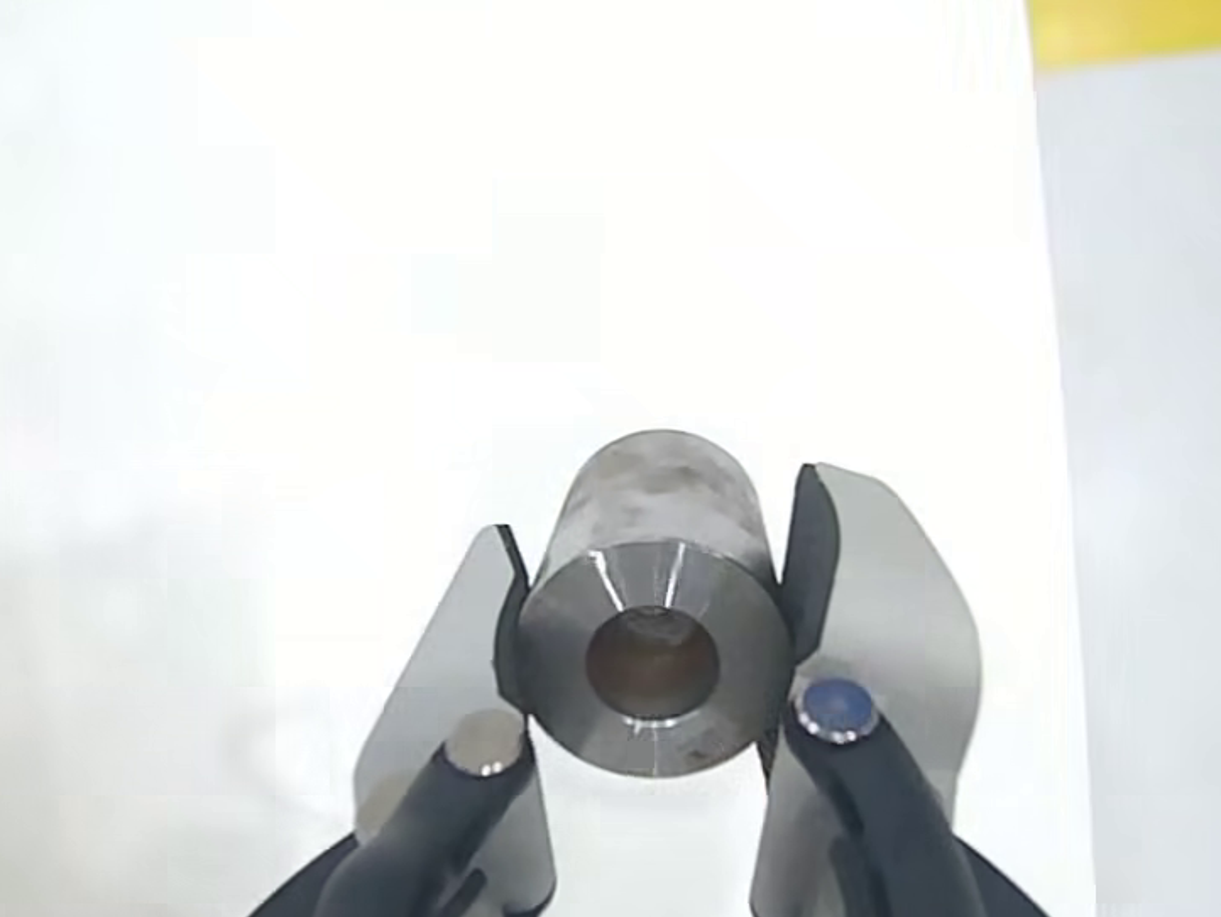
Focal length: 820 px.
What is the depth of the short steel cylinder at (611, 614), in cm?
10.4
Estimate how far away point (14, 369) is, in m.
0.248
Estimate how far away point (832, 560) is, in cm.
10.1
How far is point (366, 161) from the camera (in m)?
0.239
